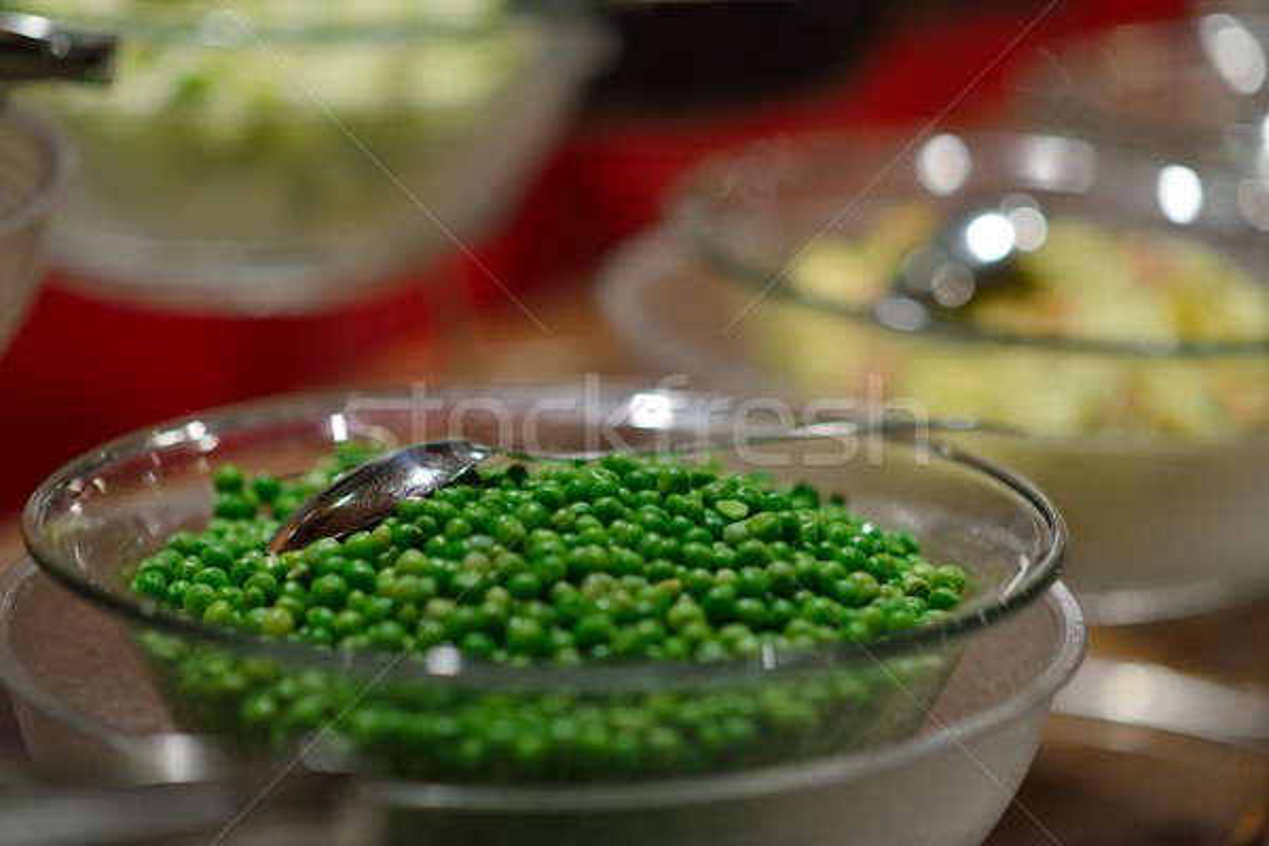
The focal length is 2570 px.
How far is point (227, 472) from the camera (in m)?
0.669
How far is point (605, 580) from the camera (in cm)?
57.9
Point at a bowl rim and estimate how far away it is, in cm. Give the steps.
Location: (487, 671)
Edge pixels: (22, 536), (1037, 595)
Span in the image = sqrt((1037 - 22)**2 + (595 - 536)**2) = 1017 px
Physical span ~ 22.5 cm
Depth = focal length * physical span / span in the image = 2570 * 22.5 / 1017 = 56.9 cm
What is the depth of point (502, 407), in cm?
71.6
